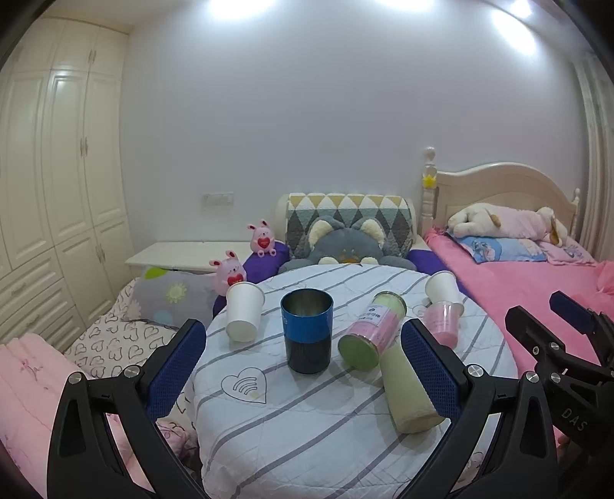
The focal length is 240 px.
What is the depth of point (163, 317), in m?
0.999
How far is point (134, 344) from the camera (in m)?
0.854
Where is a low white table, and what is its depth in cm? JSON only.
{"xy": [184, 253], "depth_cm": 141.6}
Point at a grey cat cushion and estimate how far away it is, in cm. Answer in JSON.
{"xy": [345, 246], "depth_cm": 107.0}
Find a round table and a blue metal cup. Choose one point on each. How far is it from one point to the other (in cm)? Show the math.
Round table: pixel (299, 434), depth ~ 21.4 cm
Blue metal cup: pixel (306, 336), depth ~ 27.7 cm
Offset in the image plane ~ 10.7 cm
Depth offset = 27.7 - 21.4 = 6.3 cm
Distance = sqrt(offset in the image plane**2 + depth offset**2) = sqrt(10.7**2 + 6.3**2) = 12.4 cm
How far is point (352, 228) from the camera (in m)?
1.116
